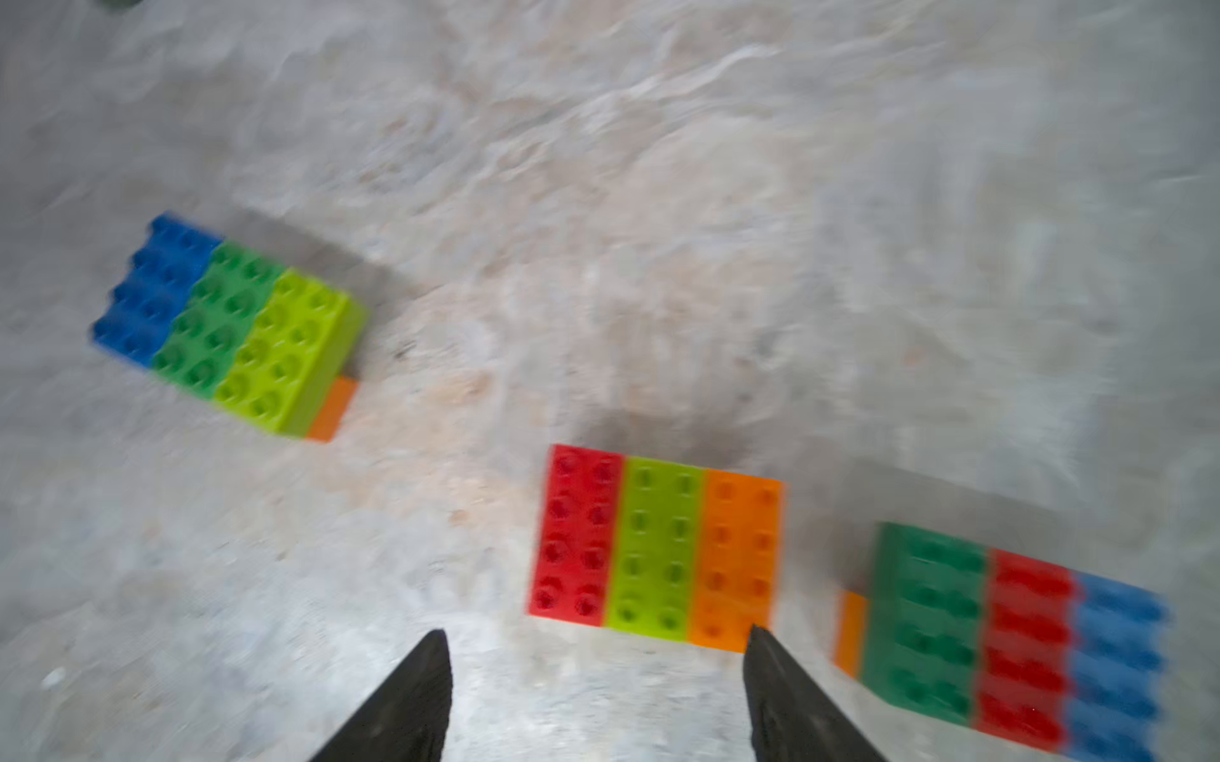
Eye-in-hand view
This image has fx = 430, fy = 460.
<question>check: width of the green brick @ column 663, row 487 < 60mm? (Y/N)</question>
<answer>Y</answer>
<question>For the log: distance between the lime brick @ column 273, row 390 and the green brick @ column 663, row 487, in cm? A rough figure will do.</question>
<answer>17cm</answer>
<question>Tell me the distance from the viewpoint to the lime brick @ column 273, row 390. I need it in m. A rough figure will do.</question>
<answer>0.19m</answer>
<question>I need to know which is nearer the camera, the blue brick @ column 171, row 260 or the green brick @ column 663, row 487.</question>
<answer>the green brick</answer>
